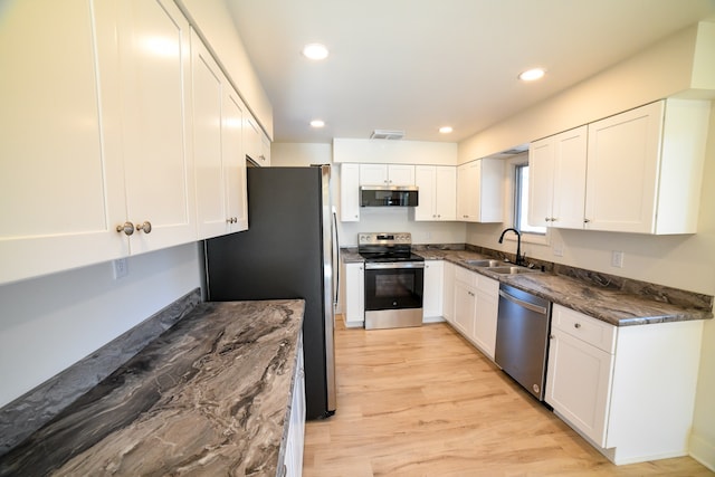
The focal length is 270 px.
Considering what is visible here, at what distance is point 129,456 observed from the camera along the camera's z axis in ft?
2.19

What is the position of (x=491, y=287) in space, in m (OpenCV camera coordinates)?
(1.32, 0.48, 2.63)

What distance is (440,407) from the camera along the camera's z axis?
212 centimetres

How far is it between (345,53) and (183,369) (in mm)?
1916

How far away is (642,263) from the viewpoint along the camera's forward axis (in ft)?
6.11

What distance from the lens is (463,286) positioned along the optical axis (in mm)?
3168

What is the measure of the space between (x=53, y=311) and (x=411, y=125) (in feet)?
10.4

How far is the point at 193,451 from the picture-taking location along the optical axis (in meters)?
0.69

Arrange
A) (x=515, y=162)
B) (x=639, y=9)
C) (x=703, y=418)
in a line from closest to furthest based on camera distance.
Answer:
1. (x=639, y=9)
2. (x=703, y=418)
3. (x=515, y=162)

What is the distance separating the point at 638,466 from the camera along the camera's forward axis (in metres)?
1.61

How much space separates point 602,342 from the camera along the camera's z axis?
1.58 m

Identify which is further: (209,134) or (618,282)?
(618,282)

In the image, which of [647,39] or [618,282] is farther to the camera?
[618,282]

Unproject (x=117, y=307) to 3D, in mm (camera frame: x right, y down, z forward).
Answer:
(-960, 277, 1071)

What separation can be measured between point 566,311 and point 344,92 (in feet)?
7.67

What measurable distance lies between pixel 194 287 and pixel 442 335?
9.21 feet

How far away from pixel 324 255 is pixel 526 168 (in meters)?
2.80

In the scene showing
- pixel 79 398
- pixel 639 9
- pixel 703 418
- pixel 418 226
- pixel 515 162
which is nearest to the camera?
pixel 79 398

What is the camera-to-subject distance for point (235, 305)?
5.68 ft

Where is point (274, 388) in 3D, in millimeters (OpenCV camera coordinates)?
(-295, 531, 949)

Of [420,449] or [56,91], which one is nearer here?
[56,91]

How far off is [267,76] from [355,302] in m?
2.61

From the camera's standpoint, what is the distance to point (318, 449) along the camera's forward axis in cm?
175
